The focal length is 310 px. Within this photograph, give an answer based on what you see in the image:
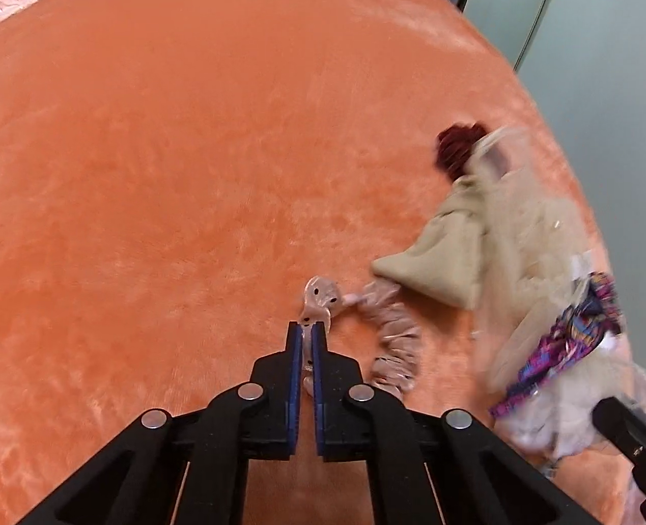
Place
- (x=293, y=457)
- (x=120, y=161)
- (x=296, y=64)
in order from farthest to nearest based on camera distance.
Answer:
(x=296, y=64), (x=120, y=161), (x=293, y=457)

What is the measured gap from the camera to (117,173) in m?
0.177

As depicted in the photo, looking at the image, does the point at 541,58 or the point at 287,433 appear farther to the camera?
the point at 541,58

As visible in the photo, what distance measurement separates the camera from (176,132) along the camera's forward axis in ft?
0.671

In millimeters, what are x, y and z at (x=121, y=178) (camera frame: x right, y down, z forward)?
(-136, -56, 176)

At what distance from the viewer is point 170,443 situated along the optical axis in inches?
2.54

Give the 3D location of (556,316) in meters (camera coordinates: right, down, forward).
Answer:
(0.119, 0.028, 0.125)

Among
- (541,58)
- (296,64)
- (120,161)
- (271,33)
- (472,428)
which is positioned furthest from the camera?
(541,58)

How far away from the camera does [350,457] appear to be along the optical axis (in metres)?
0.072

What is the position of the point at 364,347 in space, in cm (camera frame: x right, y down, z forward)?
(2.2, 4.5, 16.1)

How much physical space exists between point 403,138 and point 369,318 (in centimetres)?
16.8

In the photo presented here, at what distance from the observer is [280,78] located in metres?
0.263

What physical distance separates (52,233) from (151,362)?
11.3 centimetres

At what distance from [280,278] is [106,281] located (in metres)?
0.100

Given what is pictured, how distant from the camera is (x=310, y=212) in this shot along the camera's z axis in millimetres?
195

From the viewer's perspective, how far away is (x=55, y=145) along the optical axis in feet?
0.573

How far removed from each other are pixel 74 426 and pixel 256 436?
0.388 ft

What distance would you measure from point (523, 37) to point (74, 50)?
220.9 cm

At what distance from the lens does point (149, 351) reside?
0.134m

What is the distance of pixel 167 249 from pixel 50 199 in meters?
0.110

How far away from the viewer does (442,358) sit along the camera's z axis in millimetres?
167

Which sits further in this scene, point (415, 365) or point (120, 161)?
point (120, 161)

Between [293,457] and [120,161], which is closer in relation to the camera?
[293,457]
